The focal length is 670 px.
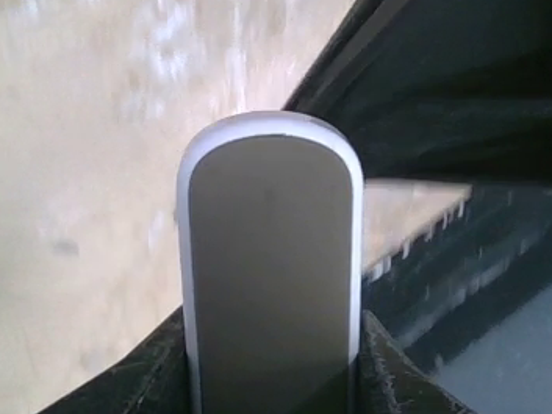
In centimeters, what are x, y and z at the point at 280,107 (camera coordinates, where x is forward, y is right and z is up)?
(39.1, 0.3, 5.8)

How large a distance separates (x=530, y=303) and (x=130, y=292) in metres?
0.306

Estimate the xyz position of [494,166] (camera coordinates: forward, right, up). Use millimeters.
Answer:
(163, 54, 10)

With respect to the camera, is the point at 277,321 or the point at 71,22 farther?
the point at 71,22

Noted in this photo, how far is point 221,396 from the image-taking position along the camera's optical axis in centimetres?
11.3

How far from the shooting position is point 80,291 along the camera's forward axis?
39.5 centimetres

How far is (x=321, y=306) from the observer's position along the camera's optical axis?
0.110 m

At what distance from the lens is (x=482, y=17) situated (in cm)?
14.1

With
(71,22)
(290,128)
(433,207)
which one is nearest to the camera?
(290,128)

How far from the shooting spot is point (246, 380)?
0.112 m

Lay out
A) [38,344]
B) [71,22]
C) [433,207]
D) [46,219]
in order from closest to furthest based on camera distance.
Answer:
[71,22]
[46,219]
[38,344]
[433,207]

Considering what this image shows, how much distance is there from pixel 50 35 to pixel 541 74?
261 millimetres

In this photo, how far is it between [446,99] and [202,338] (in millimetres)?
84

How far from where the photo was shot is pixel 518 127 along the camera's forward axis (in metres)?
0.157

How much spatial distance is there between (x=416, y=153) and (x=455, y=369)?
38.6 centimetres

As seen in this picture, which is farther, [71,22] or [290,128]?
[71,22]

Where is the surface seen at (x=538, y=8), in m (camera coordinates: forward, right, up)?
(0.136, 0.055, 0.041)

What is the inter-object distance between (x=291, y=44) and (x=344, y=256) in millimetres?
289

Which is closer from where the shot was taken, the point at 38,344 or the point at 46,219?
the point at 46,219

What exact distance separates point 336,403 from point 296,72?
295 millimetres

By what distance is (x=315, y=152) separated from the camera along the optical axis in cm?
10.3

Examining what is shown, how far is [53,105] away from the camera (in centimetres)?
35.0

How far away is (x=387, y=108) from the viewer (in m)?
0.162
